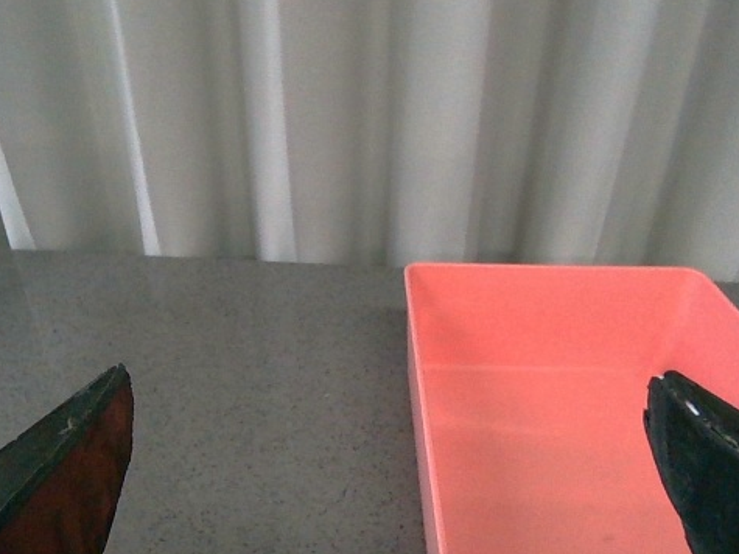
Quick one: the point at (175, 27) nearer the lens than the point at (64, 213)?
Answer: yes
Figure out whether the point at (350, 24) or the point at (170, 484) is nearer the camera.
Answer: the point at (170, 484)
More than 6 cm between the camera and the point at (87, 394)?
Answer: yes
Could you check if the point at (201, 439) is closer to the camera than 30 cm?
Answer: no
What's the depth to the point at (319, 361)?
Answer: about 56.7 cm
